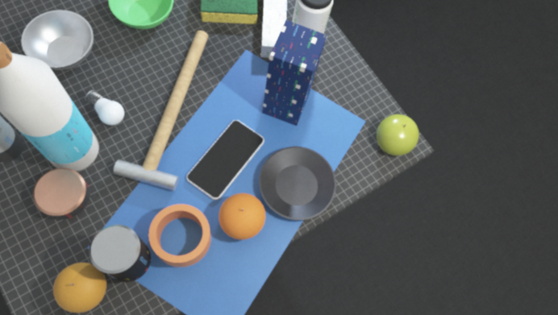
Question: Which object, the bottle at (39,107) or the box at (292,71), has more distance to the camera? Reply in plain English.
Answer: That's the box.

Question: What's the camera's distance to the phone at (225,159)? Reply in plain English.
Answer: The phone at (225,159) sits about 0.887 meters away.

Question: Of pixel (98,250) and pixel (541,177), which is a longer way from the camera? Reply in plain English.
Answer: I think pixel (541,177).

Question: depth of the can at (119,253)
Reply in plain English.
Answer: 0.709 meters.

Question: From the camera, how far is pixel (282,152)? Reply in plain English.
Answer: Approximately 0.891 meters.

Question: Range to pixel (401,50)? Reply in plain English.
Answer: It's about 1.956 meters away.

